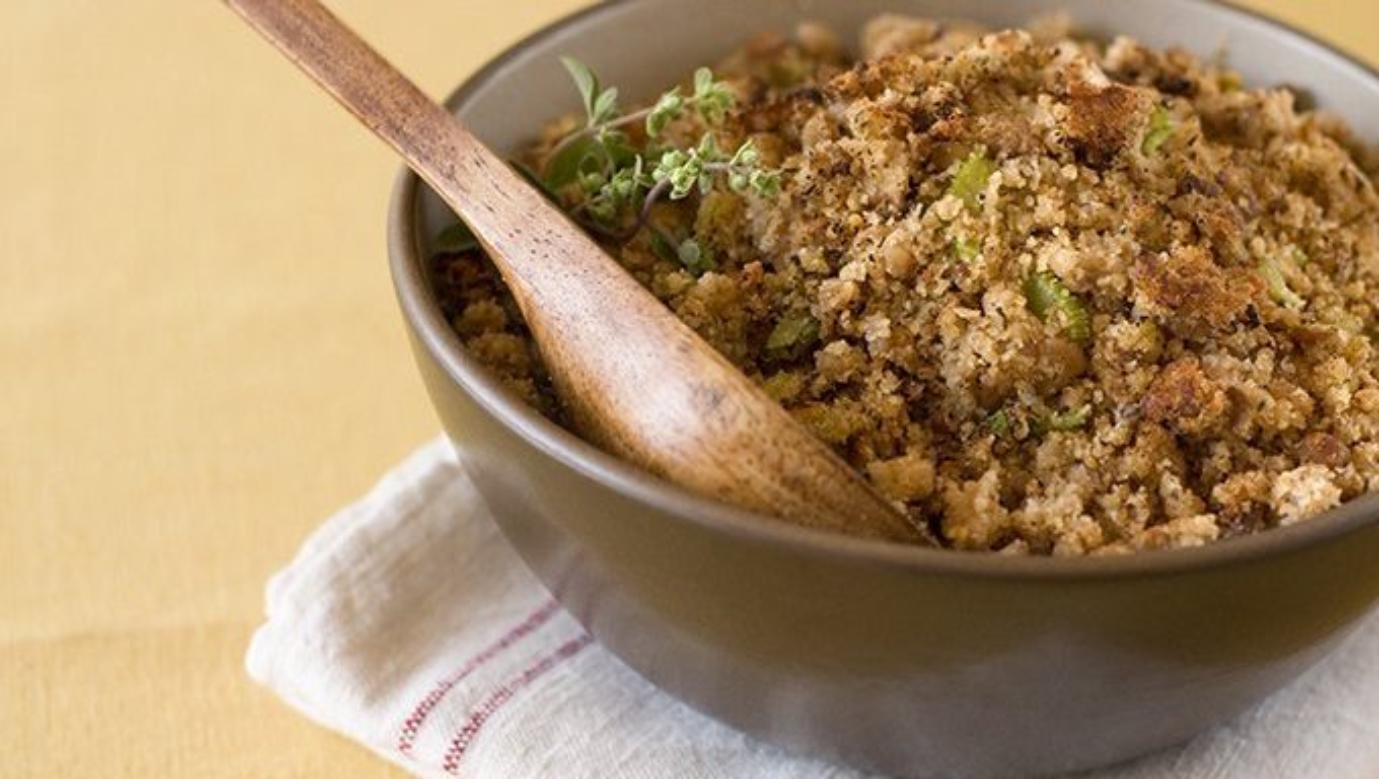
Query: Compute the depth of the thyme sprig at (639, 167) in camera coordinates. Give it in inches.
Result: 21.1 inches
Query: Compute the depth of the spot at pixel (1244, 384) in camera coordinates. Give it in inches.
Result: 19.9 inches
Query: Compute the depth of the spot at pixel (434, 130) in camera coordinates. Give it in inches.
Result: 21.3 inches
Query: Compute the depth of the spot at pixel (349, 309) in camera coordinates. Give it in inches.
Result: 27.2 inches
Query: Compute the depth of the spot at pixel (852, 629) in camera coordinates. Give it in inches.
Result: 18.9 inches
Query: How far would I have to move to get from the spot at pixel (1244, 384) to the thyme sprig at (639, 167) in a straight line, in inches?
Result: 4.8 inches
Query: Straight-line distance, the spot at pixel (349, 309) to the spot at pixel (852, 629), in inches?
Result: 9.7 inches
